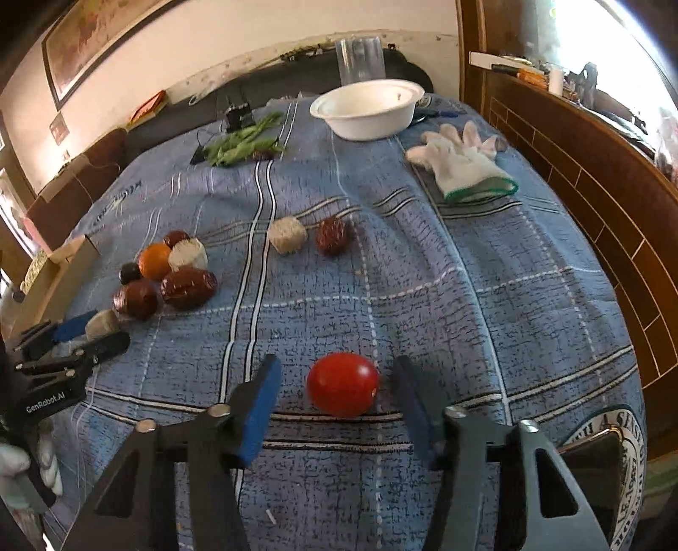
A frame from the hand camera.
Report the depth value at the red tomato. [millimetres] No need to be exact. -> 101 mm
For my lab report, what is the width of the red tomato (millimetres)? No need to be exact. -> 29 mm
